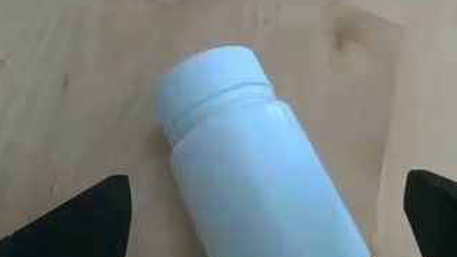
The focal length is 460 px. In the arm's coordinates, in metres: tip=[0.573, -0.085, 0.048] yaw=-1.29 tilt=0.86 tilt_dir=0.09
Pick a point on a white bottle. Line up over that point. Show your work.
White bottle: pixel (260, 188)
Where the gripper would land: (261, 192)
Error right in the image ≈ -0.001 m
Error up in the image ≈ 0.001 m
Image right, in the arm's axes = (cos(yaw), sin(yaw)) = (cos(-1.29), sin(-1.29)) = (0.277, -0.961)
Image up, in the arm's axes = (-sin(yaw), cos(yaw)) = (0.961, 0.277)
Move = error right × image right + error up × image up = -0.001 × (0.277, -0.961) + 0.001 × (0.961, 0.277) = (0.001, 0.001) m
Target = tip + move = (0.573, -0.085) + (0.001, 0.001) = (0.574, -0.084) m
Length of the move = √(0.001² + 0.001²) = 0.001 m
Lined up already (within 0.02 m)? 0.001 < 0.02, so yes
